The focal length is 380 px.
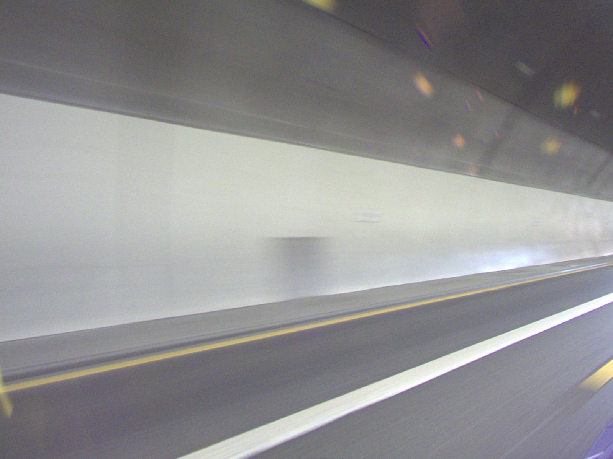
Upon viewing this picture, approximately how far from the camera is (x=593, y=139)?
1479 centimetres

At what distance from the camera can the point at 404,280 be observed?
9635mm

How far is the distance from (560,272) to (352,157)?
8854mm

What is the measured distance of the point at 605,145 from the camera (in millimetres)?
15824

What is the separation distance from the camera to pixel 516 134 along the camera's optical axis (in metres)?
11.7

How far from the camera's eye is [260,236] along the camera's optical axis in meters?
7.39

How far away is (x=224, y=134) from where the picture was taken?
6.63 metres

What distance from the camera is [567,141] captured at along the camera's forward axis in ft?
44.9

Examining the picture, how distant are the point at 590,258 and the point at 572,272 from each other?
6.61 metres

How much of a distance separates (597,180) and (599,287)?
464 inches

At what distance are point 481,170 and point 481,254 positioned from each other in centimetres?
264

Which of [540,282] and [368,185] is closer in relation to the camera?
[368,185]

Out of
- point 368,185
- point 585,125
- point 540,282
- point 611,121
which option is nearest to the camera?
point 368,185

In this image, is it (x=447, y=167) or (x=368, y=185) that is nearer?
(x=368, y=185)

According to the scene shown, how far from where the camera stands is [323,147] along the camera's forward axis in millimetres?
7925

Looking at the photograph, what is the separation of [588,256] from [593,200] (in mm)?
2848

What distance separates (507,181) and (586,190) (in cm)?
808

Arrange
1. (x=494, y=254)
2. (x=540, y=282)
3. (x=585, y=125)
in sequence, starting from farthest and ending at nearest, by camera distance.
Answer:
(x=585, y=125) > (x=494, y=254) > (x=540, y=282)

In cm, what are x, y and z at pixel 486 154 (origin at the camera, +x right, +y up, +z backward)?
(558, 224, -1148)

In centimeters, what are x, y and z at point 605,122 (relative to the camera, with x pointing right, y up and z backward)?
(1170, 404, -1428)

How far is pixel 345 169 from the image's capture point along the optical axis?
27.8 feet

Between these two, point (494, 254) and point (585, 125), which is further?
point (585, 125)

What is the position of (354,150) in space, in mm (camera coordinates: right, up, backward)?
(1084, 1707, -8412)
